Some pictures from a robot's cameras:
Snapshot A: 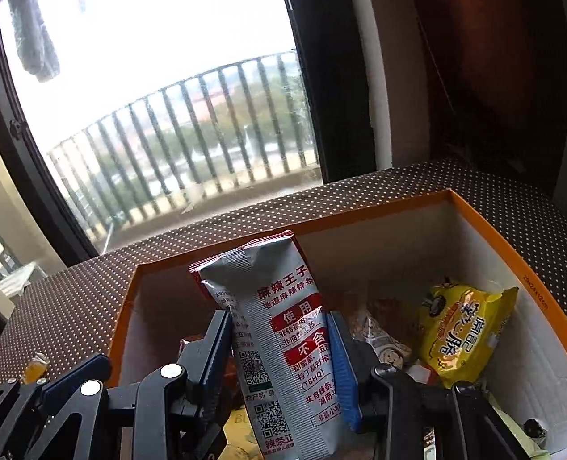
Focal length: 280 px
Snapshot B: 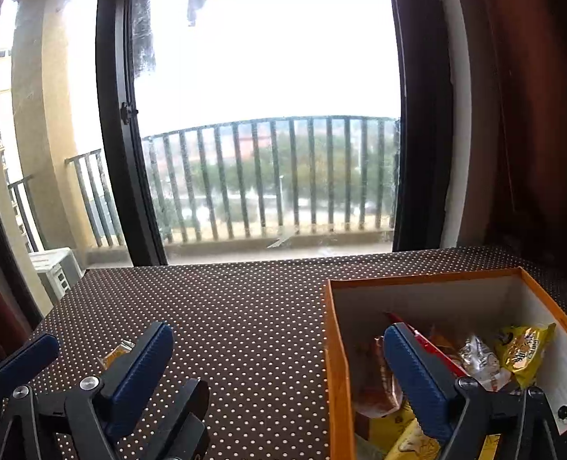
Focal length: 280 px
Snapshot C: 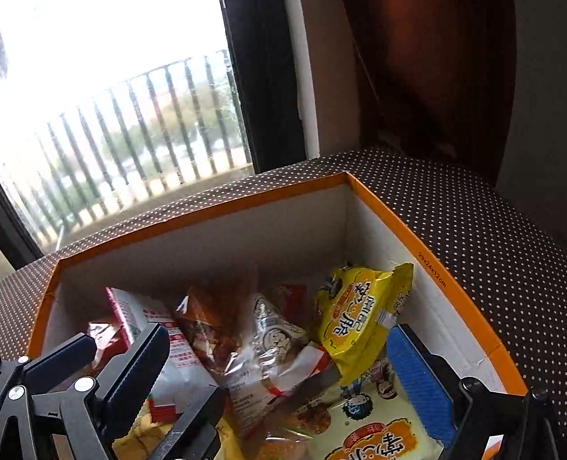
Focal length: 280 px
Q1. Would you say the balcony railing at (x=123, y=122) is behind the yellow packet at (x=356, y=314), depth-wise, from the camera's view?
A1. yes

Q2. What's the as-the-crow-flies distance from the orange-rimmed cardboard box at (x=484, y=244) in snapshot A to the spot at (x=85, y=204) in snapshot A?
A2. 80.2 cm

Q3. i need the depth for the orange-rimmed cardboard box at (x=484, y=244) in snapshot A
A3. 16.7 cm

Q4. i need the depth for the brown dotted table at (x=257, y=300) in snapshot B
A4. 43.6 cm

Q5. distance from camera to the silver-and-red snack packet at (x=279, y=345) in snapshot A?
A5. 10.9 cm

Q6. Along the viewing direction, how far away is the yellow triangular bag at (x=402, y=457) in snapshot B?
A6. 12.6 cm

